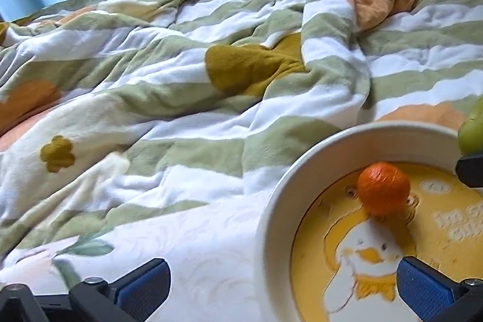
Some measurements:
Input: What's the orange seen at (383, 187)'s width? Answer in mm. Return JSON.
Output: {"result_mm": 34}
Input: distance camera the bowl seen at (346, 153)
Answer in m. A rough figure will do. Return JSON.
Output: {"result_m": 0.25}
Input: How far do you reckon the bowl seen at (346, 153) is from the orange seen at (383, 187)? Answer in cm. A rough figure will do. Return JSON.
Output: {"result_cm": 4}
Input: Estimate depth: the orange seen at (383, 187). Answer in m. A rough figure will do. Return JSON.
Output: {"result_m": 0.22}
